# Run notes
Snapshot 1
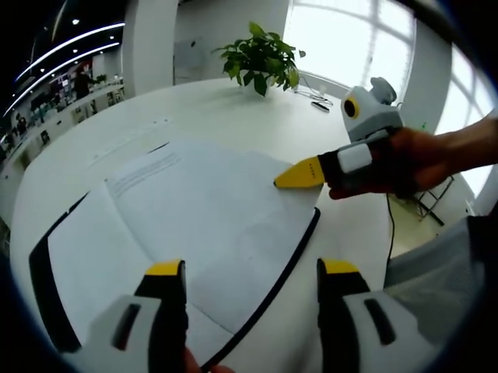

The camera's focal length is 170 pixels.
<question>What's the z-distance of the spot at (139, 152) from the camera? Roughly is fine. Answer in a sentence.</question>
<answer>It's about 28 centimeters away.</answer>
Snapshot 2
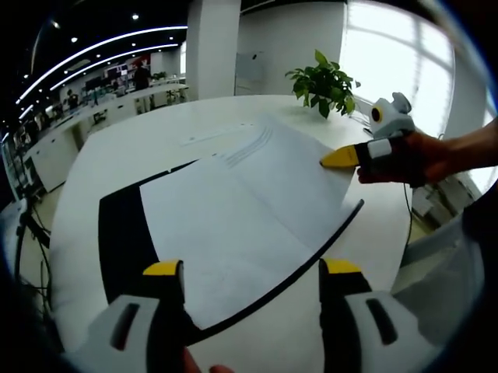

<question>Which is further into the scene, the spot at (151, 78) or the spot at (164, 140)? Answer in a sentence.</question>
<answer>The spot at (151, 78) is farther.</answer>
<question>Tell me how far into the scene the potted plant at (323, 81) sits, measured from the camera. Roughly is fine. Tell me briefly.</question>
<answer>Depth: 65 centimeters.</answer>
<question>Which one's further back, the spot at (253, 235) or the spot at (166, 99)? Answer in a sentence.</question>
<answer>The spot at (166, 99) is the farther one.</answer>
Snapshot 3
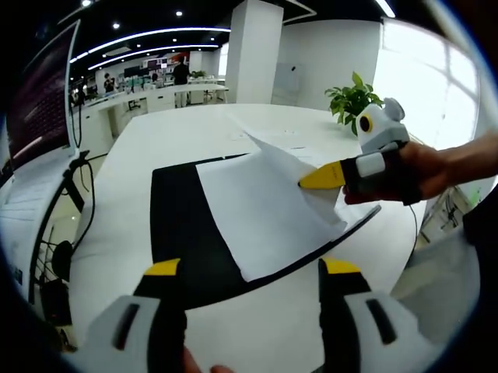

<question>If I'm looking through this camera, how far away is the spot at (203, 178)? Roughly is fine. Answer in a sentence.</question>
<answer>It's 35 centimeters away.</answer>
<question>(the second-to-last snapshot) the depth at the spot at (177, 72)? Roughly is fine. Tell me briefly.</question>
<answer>Depth: 507 centimeters.</answer>
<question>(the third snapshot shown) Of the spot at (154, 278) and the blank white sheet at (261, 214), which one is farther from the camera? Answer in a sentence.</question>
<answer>The more distant is the blank white sheet at (261, 214).</answer>
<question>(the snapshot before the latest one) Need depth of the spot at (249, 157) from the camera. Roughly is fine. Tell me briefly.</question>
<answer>About 37 centimeters.</answer>
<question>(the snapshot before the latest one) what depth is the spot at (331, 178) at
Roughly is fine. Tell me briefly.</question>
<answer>About 21 centimeters.</answer>
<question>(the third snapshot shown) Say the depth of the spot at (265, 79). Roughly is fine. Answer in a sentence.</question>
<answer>It's 256 centimeters away.</answer>
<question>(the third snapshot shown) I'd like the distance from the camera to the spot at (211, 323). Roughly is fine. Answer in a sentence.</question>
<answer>That's 14 centimeters.</answer>
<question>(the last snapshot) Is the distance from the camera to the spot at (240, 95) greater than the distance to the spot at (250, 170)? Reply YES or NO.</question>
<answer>YES</answer>
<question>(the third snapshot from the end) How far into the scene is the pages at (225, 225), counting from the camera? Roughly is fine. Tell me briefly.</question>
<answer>Maybe 18 centimeters.</answer>
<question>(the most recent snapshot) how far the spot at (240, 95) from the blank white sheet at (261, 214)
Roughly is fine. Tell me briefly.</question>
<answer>Around 285 centimeters, point to point.</answer>
